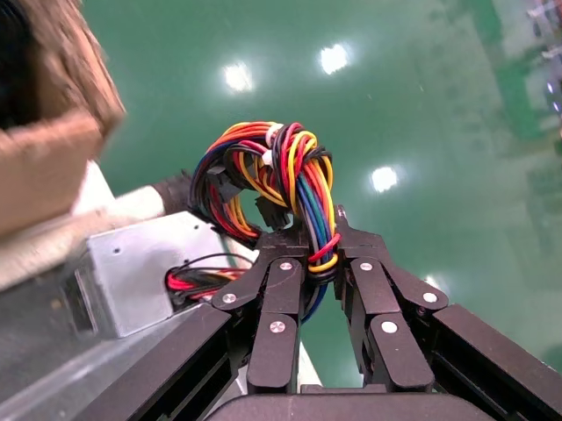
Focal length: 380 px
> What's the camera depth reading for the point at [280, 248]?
12.9 centimeters
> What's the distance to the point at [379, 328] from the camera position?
8.8 centimeters
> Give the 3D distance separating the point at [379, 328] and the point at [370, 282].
2.0 centimeters
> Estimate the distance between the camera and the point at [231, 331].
9.7 centimeters
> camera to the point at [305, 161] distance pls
13.4 centimeters
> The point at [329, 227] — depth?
13.2 centimeters
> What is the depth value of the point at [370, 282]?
10.7 centimeters
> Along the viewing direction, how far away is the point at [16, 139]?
19.3 centimeters
